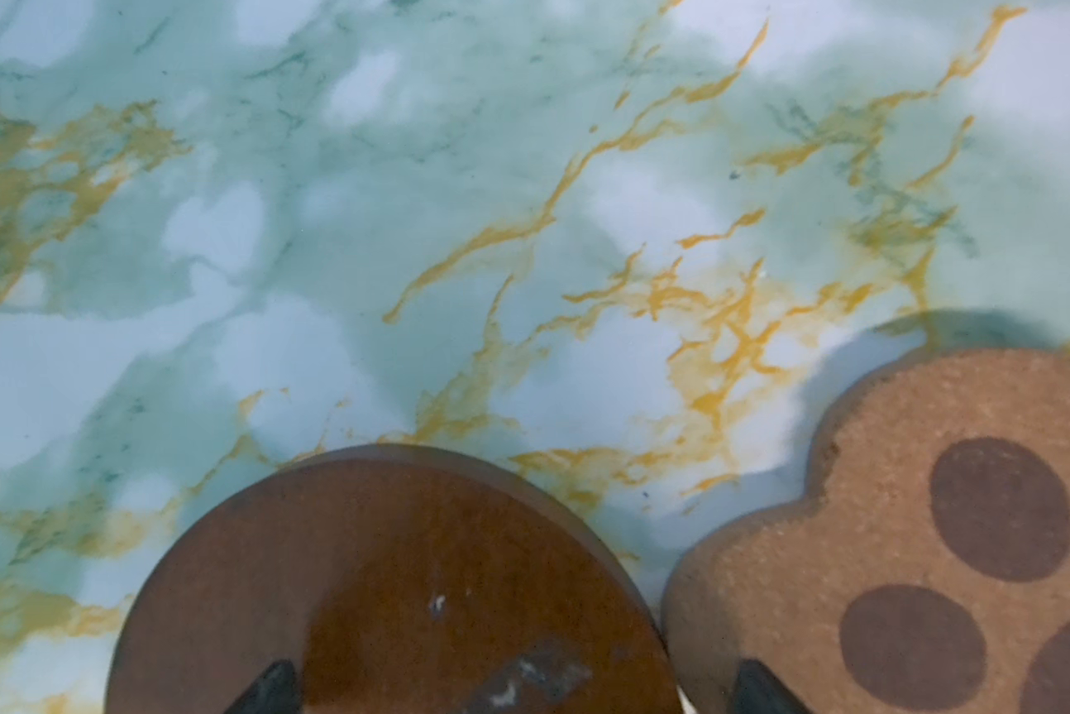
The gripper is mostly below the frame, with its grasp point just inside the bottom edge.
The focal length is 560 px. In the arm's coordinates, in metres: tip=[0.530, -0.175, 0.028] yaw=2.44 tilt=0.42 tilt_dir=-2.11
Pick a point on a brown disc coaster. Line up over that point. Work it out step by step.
Brown disc coaster: pixel (439, 580)
Where the gripper would land: (503, 684)
Offset right in the image ≈ -0.012 m
Offset up in the image ≈ 0.017 m
Image right, in the arm's axes = (cos(yaw), sin(yaw)) = (cos(2.44), sin(2.44)) = (-0.764, 0.645)
Image up, in the arm's axes = (-sin(yaw), cos(yaw)) = (-0.645, -0.764)
Move = offset right × image right + offset up × image up = -0.012 × (-0.764, 0.645) + 0.017 × (-0.645, -0.764) = (-0.002, -0.021) m
Target = tip + move = (0.530, -0.175) + (-0.002, -0.021) = (0.528, -0.196) m
Distance to move = √((-0.002)² + (-0.021)²) = 0.021 m
Lined up to begin with (within 0.02 m)? 0.021 ≥ 0.02, so no
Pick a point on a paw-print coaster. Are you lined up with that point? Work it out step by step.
Paw-print coaster: pixel (971, 597)
Where the gripper would land: (503, 684)
Offset right in the image ≈ 0.078 m
Offset up in the image ≈ 0.015 m
Image right, in the arm's axes = (cos(yaw), sin(yaw)) = (cos(2.44), sin(2.44)) = (-0.764, 0.645)
Image up, in the arm's axes = (-sin(yaw), cos(yaw)) = (-0.645, -0.764)
Move = offset right × image right + offset up × image up = 0.078 × (-0.764, 0.645) + 0.015 × (-0.645, -0.764) = (-0.069, 0.039) m
Target = tip + move = (0.530, -0.175) + (-0.069, 0.039) = (0.461, -0.136) m
Distance to move = √((-0.069)² + 0.039²) = 0.079 m
Lined up (within 0.02 m)? 0.079 ≥ 0.02, so no
